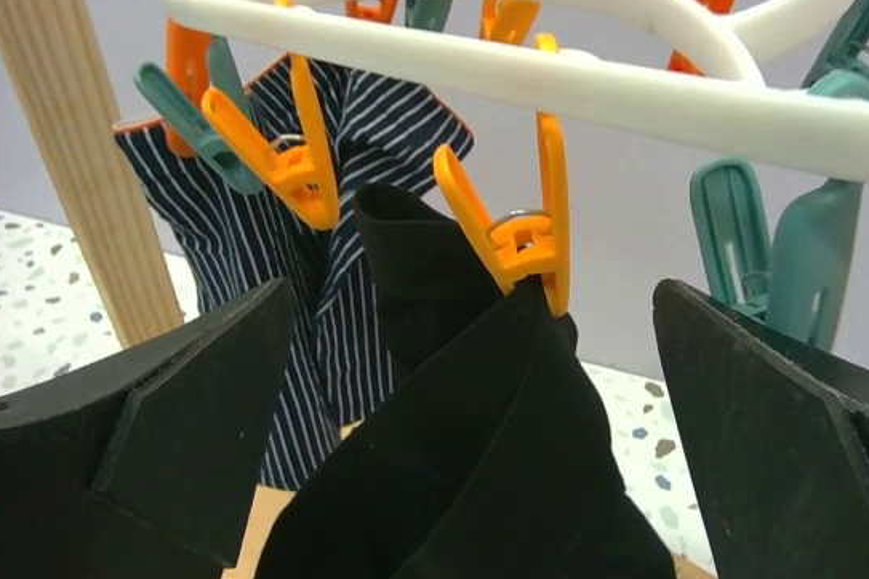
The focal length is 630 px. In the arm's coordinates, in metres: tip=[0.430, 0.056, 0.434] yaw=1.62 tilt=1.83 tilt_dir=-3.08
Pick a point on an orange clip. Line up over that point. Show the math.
Orange clip: pixel (520, 245)
Spot straight below the gripper: (464, 398)
Gap right in the picture: about 0.012 m
Gap up in the picture: about 0.010 m
Picture right, in the arm's axes = (cos(yaw), sin(yaw)) = (cos(1.62), sin(1.62)) = (-0.049, 0.999)
Picture up, in the arm's axes = (-sin(yaw), cos(yaw)) = (-0.999, -0.049)
Move = gap right * picture right + gap up * picture up = 0.012 * (-0.049, 0.999) + 0.010 * (-0.999, -0.049) = (-0.011, 0.011) m
New position = tip + move = (0.430, 0.056) + (-0.011, 0.011) = (0.419, 0.067) m
Length of the move = sqrt((-0.011)^2 + 0.011^2) = 0.016 m
Lined up to begin with (within 0.02 m)? 0.016 < 0.02, so yes
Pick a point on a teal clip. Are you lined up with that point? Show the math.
Teal clip: pixel (428, 10)
Spot straight below the gripper: (464, 398)
Gap right in the picture: about -0.021 m
Gap up in the picture: about 0.150 m
Picture right, in the arm's axes = (cos(yaw), sin(yaw)) = (cos(1.62), sin(1.62)) = (-0.049, 0.999)
Picture up, in the arm's axes = (-sin(yaw), cos(yaw)) = (-0.999, -0.049)
Move = gap right * picture right + gap up * picture up = -0.021 * (-0.049, 0.999) + 0.150 * (-0.999, -0.049) = (-0.149, -0.028) m
New position = tip + move = (0.430, 0.056) + (-0.149, -0.028) = (0.281, 0.028) m
Length of the move = sqrt((-0.149)^2 + (-0.028)^2) = 0.152 m
Lined up (within 0.02 m)? 0.152 >= 0.02, so no
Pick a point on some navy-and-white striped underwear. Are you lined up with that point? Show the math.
Navy-and-white striped underwear: pixel (239, 240)
Spot straight below the gripper: (464, 398)
Gap right in the picture: about -0.102 m
Gap up in the picture: about 0.115 m
Picture right, in the arm's axes = (cos(yaw), sin(yaw)) = (cos(1.62), sin(1.62)) = (-0.049, 0.999)
Picture up, in the arm's axes = (-sin(yaw), cos(yaw)) = (-0.999, -0.049)
Move = gap right * picture right + gap up * picture up = -0.102 * (-0.049, 0.999) + 0.115 * (-0.999, -0.049) = (-0.110, -0.108) m
New position = tip + move = (0.430, 0.056) + (-0.110, -0.108) = (0.320, -0.052) m
Length of the move = sqrt((-0.110)^2 + (-0.108)^2) = 0.154 m
Lined up (within 0.02 m)? 0.154 >= 0.02, so no
